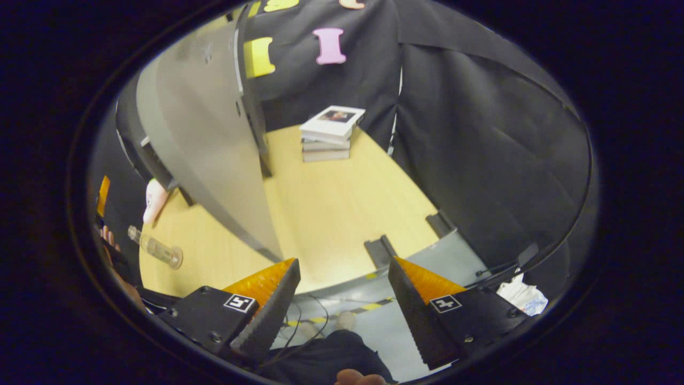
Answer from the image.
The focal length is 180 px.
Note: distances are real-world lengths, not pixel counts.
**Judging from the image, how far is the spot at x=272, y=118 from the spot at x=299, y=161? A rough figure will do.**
The real-world distance between the spot at x=272, y=118 and the spot at x=299, y=161 is approximately 47 centimetres.

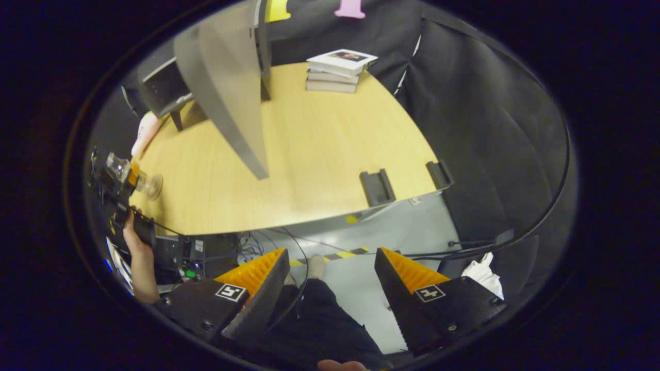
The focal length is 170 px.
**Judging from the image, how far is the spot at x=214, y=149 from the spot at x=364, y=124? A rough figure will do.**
The real-world distance between the spot at x=214, y=149 and the spot at x=364, y=124 is approximately 39 centimetres.

